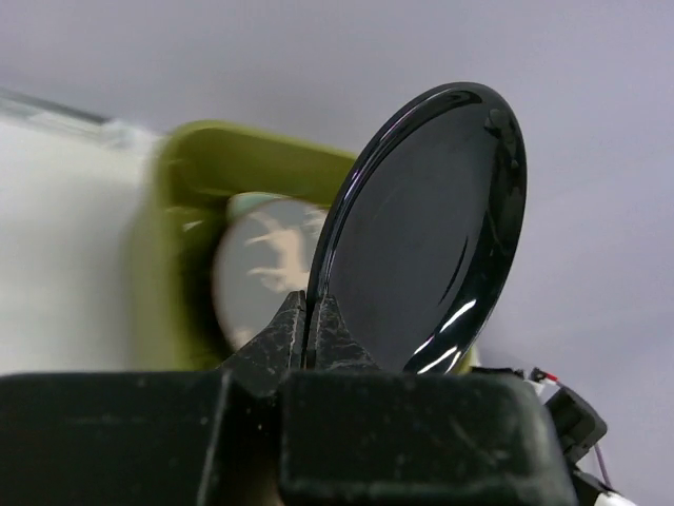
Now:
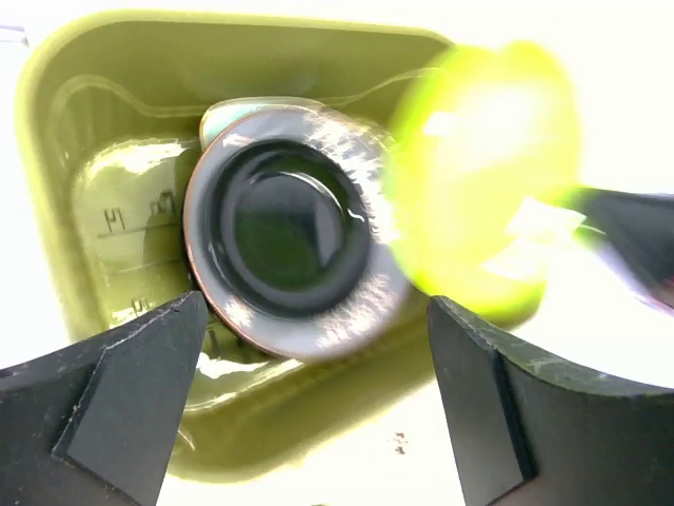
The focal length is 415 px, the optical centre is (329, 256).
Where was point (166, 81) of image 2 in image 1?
[219, 170]
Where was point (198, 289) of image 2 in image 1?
[204, 323]
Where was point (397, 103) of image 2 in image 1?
hidden
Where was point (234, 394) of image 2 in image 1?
hidden
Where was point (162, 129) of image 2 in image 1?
[196, 202]
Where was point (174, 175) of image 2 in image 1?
[198, 236]
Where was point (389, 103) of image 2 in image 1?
hidden
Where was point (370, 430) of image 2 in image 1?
hidden
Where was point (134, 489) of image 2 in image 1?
on the gripper
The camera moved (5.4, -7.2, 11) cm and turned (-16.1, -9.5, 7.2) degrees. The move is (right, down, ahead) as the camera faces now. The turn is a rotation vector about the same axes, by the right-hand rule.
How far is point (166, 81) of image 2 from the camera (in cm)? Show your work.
Same point in image 1: (219, 170)
Lens distortion: small
Without the rotation = (219, 170) rotated by (16.1, 9.5, -7.2) degrees = (265, 54)
Disparity in x = 265 - 166 = 99 px
Pixels from centre = 265 - 329 = -64 px
Depth = (focal length * move right - pixels from centre * move ahead) / disparity = (415 * 5.4 - (-64) * 11) / 99 = (2241 - (-704)) / 99 = 2945 / 99 = 29.7 cm
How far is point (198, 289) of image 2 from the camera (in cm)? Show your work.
Same point in image 1: (204, 323)
Lens distortion: small
Without the rotation = (204, 323) rotated by (16.1, 9.5, -7.2) degrees = (279, 216)
Disparity in x = 279 - 198 = 81 px
Pixels from centre = 279 - 329 = -50 px
Depth = (focal length * move right - pixels from centre * move ahead) / disparity = (415 * 5.4 - (-50) * 11) / 81 = (2241 - (-550)) / 81 = 2791 / 81 = 34.5 cm
